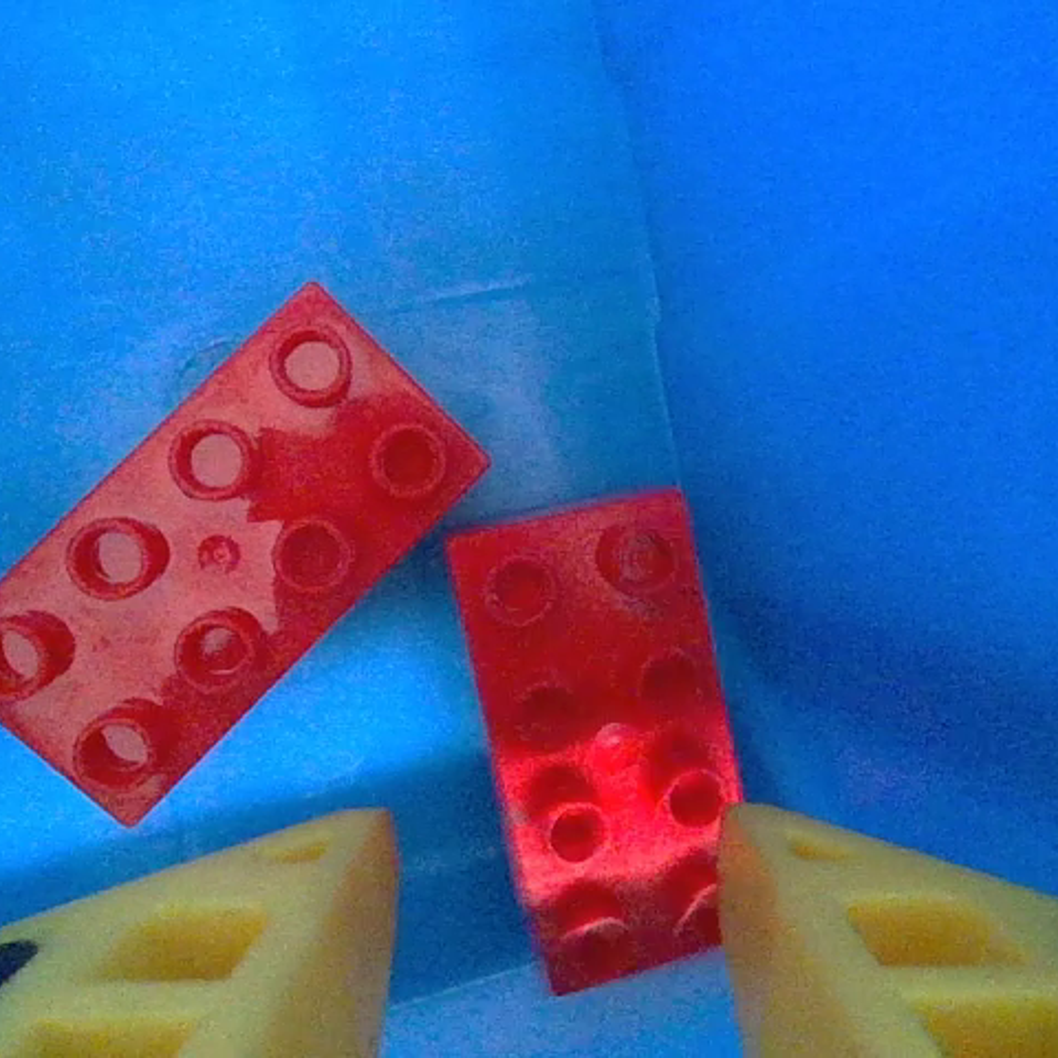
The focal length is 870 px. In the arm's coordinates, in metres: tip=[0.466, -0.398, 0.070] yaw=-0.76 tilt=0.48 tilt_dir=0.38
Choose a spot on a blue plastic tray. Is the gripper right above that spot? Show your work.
Blue plastic tray: at (715, 274)
Where the gripper would land: (529, 811)
Error right in the picture ~ 0.025 m
Error up in the picture ~ 0.068 m
Picture right, in the arm's axes = (cos(yaw), sin(yaw)) = (cos(-0.76), sin(-0.76)) = (0.725, -0.689)
Picture up, in the arm's axes = (-sin(yaw), cos(yaw)) = (0.689, 0.725)
Move = error right * picture right + error up * picture up = 0.025 * (0.725, -0.689) + 0.068 * (0.689, 0.725) = (0.065, 0.032) m
New position = tip + move = (0.466, -0.398) + (0.065, 0.032) = (0.531, -0.366) m
Length of the move = sqrt(0.065**2 + 0.032**2) = 0.072 m
Lined up (within 0.02 m)? 0.072 >= 0.02, so no
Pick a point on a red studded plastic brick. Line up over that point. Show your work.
Red studded plastic brick: at (289, 483)
Where the gripper would land: (529, 811)
Error right in the picture ~ -0.028 m
Error up in the picture ~ 0.041 m
Picture right, in the arm's axes = (cos(yaw), sin(yaw)) = (cos(-0.76), sin(-0.76)) = (0.725, -0.689)
Picture up, in the arm's axes = (-sin(yaw), cos(yaw)) = (0.689, 0.725)
Move = error right * picture right + error up * picture up = -0.028 * (0.725, -0.689) + 0.041 * (0.689, 0.725) = (0.008, 0.049) m
New position = tip + move = (0.466, -0.398) + (0.008, 0.049) = (0.474, -0.349) m
Length of the move = sqrt(0.008**2 + 0.049**2) = 0.050 m
Lined up to begin with (within 0.02 m)? 0.050 >= 0.02, so no
